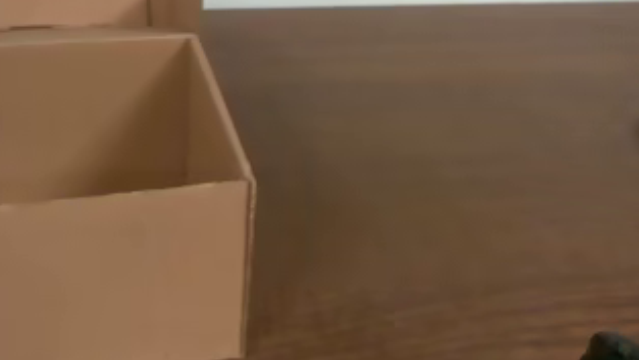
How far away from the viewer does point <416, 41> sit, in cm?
~60.6 cm

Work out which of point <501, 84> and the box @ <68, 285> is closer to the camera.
the box @ <68, 285>

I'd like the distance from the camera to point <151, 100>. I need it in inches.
~14.0 in

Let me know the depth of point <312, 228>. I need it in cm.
~38.5 cm

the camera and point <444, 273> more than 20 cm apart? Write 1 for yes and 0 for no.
1

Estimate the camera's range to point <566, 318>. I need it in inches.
~13.9 in

